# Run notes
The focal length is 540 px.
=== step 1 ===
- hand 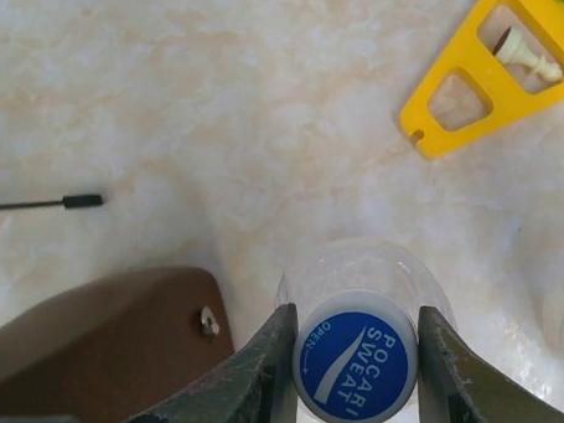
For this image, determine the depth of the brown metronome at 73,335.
About 228 mm
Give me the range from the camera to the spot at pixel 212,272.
About 351 mm
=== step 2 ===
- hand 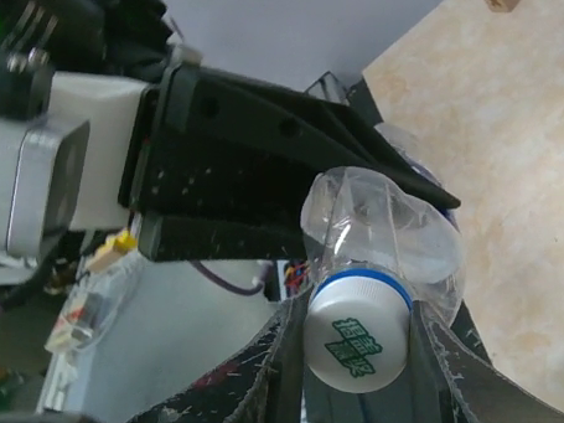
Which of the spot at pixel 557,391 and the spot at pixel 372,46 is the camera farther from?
The spot at pixel 372,46
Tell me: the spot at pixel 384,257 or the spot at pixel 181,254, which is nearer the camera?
The spot at pixel 384,257
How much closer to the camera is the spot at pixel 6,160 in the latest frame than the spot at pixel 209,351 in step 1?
142 mm
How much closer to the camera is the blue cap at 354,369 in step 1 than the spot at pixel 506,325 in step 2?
215 mm
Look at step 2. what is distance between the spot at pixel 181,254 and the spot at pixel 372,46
About 598 mm
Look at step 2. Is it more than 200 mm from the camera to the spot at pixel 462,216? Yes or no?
Yes
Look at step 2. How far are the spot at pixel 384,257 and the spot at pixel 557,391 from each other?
About 190 mm
